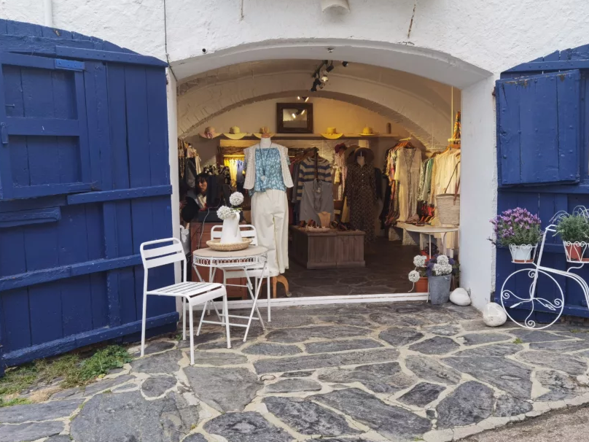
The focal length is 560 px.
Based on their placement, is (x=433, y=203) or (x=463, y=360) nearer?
(x=463, y=360)

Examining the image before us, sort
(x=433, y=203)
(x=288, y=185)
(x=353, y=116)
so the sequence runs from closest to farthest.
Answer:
(x=288, y=185)
(x=433, y=203)
(x=353, y=116)

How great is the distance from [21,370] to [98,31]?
115 inches

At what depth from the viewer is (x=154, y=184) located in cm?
524

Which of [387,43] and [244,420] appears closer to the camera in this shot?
[244,420]

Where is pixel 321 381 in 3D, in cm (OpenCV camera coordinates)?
(21, 120, 419)

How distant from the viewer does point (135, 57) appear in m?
5.00

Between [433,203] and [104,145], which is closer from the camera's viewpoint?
[104,145]

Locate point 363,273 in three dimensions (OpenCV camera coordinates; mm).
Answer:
(1081, 816, 8763)

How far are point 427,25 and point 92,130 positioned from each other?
333cm

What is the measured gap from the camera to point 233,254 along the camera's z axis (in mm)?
5121

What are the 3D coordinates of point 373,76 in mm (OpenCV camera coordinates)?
(1421, -2583, 10044)

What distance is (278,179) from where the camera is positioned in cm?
731

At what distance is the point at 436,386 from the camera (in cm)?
408

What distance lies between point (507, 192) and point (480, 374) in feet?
7.14

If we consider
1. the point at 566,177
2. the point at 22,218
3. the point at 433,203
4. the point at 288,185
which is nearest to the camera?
the point at 22,218

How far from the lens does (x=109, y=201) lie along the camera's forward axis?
4914 millimetres

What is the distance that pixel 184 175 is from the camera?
759 centimetres

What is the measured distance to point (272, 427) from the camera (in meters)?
3.49

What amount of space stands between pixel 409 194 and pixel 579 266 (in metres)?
6.15

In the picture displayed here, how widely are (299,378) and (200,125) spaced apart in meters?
7.36

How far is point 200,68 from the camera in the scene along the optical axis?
5.71 m

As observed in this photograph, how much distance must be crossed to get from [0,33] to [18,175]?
106 cm
